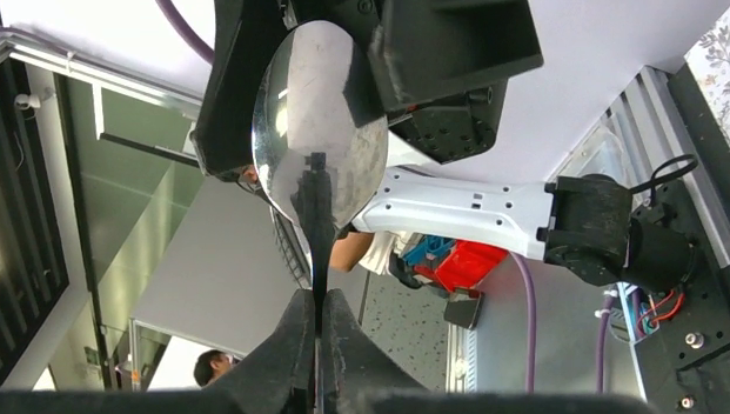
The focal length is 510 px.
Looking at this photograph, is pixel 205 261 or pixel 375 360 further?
pixel 205 261

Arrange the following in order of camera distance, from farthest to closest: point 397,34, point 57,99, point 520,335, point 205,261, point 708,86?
point 57,99, point 205,261, point 520,335, point 708,86, point 397,34

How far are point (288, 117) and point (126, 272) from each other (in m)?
4.515

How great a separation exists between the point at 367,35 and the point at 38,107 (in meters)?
3.727

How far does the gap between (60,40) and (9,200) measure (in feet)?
10.582

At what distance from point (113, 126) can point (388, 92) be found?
11.591 ft

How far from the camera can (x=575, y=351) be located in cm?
62.5

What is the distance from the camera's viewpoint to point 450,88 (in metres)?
0.142

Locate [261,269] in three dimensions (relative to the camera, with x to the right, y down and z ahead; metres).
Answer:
(-0.397, 0.240, 1.911)

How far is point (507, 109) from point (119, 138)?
3097 millimetres

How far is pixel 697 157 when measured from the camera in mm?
554

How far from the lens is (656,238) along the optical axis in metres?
0.489

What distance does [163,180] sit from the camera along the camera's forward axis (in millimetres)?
3421

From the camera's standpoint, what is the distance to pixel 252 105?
171mm

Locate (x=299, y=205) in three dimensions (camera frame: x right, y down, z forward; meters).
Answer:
(-0.017, 0.000, 0.130)

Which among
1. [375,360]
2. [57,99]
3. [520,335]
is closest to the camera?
[375,360]

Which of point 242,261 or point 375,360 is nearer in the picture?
point 375,360

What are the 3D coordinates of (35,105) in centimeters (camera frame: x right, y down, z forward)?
(-213.8, -66.4, 314.9)

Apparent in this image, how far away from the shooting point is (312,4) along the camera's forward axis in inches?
8.59

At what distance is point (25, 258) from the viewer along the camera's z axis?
3685mm

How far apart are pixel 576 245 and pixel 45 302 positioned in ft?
15.478

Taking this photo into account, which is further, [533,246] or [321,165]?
[533,246]

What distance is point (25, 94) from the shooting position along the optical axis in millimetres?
3127
